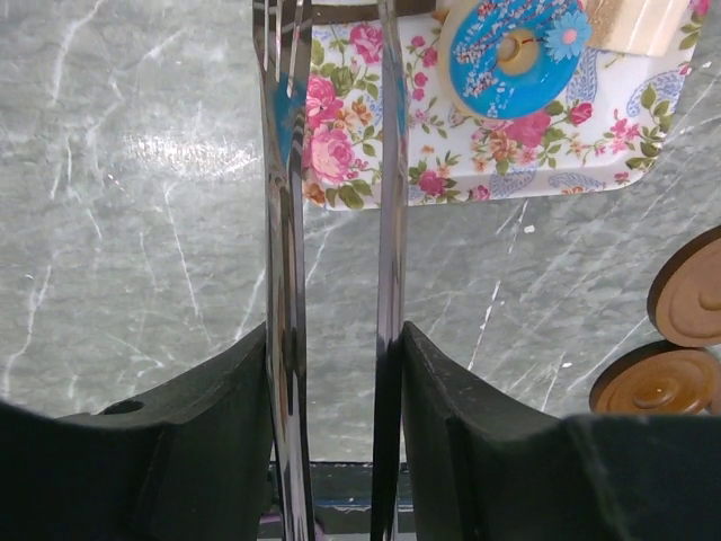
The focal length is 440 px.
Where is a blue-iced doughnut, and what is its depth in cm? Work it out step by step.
Pixel: (481, 81)
Endpoints: (439, 59), (578, 59)
Apparent size = 578 − 439 = 139 px
Real size ≈ 6.4 cm
Distance from the camera = focal length × real size / apparent size = 440 × 6.4 / 139 = 20.3 cm
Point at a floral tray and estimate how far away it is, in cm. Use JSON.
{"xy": [594, 141], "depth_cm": 26.4}
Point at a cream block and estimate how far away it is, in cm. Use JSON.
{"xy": [634, 27], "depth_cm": 20.5}
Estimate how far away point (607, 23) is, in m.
0.21
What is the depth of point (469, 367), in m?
0.36
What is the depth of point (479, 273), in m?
0.31
